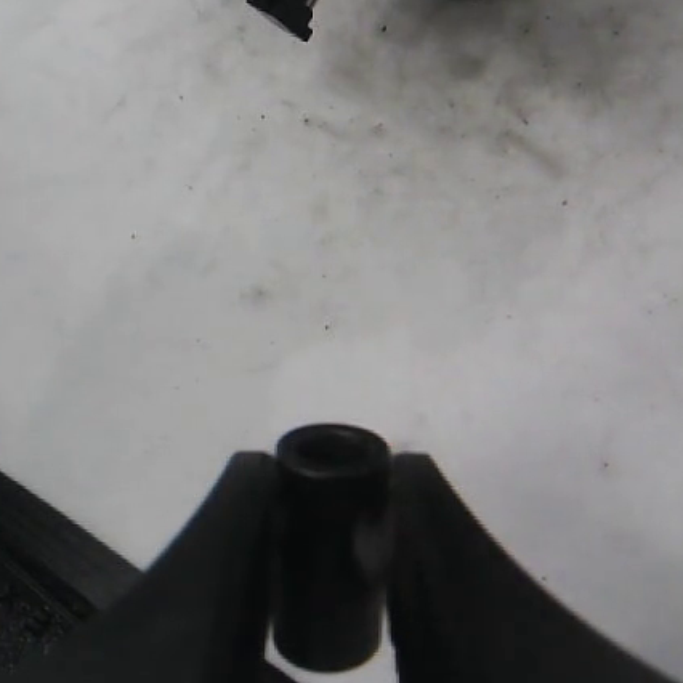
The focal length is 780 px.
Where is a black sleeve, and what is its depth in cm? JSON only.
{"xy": [332, 544], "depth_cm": 10.6}
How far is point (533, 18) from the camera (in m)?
0.34
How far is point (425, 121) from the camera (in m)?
0.34
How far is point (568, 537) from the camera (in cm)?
29.2
